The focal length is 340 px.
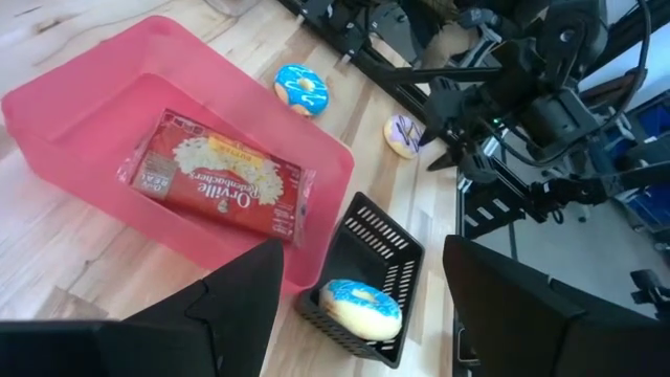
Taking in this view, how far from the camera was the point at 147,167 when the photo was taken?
0.983 ft

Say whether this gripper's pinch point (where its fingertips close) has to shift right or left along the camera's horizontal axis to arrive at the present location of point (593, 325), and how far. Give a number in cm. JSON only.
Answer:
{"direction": "right", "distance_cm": 3.2}

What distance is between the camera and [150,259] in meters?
0.283

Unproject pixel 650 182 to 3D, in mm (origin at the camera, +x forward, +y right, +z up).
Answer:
(576, 538, 16)

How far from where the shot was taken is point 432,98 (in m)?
0.478

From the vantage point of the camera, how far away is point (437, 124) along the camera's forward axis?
455 mm

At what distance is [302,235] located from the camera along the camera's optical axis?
1.212ft

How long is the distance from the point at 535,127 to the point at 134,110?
461 millimetres

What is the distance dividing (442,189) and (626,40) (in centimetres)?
34.5

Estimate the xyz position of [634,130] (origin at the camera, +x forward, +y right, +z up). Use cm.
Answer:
(339.7, 301.5, 62.3)

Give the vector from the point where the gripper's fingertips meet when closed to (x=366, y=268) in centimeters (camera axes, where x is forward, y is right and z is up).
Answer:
(30.9, 2.7, -7.5)

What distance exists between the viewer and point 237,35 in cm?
49.5

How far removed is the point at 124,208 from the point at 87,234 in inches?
1.44

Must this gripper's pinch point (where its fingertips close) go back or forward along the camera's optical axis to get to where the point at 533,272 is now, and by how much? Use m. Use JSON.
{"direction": "back", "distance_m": 0.031}

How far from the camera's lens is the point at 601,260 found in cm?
314.3

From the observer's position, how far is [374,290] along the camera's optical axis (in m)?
0.329

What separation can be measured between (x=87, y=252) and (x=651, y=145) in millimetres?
4245

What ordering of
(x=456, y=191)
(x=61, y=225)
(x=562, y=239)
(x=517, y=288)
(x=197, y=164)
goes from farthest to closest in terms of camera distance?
(x=562, y=239) > (x=456, y=191) > (x=197, y=164) > (x=61, y=225) > (x=517, y=288)

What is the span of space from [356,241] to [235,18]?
381 millimetres

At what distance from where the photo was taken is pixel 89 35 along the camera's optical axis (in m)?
0.354

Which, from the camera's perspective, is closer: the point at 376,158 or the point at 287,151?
the point at 287,151

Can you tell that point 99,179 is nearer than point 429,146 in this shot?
Yes

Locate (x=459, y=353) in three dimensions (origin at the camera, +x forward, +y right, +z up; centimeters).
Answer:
(42.6, 15.4, -20.4)

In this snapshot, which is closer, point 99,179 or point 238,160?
point 99,179

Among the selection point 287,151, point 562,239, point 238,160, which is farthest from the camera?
point 562,239

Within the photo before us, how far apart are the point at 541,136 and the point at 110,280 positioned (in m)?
0.480

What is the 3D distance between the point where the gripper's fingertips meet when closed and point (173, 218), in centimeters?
19.1
